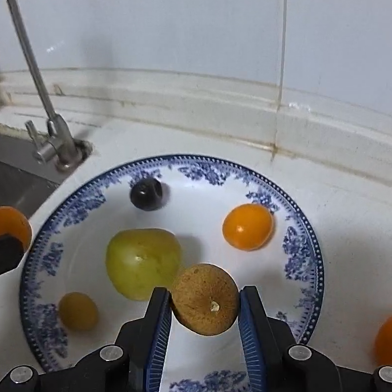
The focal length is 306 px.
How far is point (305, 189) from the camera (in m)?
0.262
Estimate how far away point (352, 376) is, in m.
0.067
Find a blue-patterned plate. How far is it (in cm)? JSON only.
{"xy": [304, 269], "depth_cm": 19.6}
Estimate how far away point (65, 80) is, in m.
0.365
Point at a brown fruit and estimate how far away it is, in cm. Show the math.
Location: (206, 299)
Edge pixels: (205, 263), (205, 335)
Apparent size = 335 - 263 = 72 px
Physical size: about 2.8 cm
Depth = focal length * physical size / apparent size = 306 * 2.8 / 72 = 11.9 cm
